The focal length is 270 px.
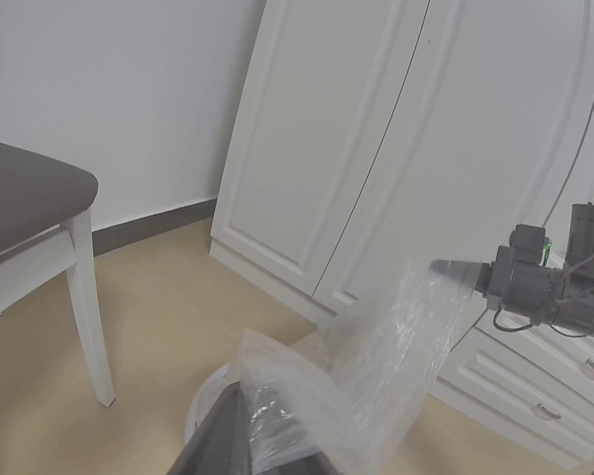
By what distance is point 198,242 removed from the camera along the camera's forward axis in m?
0.97

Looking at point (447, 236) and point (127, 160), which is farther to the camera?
point (127, 160)

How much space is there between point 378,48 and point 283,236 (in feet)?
1.73

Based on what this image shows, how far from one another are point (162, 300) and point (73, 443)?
0.42 meters

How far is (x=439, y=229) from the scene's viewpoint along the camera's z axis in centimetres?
56.9

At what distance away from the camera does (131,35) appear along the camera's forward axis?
48.4 centimetres

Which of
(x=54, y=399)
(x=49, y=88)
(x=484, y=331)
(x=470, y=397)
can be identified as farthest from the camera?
(x=470, y=397)

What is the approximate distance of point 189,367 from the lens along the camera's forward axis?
51.1cm

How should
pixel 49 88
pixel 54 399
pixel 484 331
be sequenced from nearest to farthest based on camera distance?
pixel 54 399 → pixel 49 88 → pixel 484 331

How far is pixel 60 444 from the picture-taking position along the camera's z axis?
25.5 centimetres

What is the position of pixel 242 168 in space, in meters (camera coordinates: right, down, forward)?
(-0.154, -0.201, 0.745)

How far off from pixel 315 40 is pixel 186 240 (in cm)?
78.4

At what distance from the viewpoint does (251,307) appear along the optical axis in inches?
30.07

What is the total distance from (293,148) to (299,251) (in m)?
0.28

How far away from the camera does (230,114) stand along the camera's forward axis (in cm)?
97.9

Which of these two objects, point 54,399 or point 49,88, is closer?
point 54,399

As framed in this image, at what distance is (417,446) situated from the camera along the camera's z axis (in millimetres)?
521

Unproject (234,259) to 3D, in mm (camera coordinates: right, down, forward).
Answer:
(-209, 75, 869)

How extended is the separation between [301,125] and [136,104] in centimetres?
45.7

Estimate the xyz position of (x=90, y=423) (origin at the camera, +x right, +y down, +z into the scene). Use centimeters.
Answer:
(-35.3, 33.4, 31.4)

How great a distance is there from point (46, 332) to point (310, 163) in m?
0.75

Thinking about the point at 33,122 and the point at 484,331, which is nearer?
the point at 33,122

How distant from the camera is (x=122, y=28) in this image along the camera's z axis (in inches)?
17.82
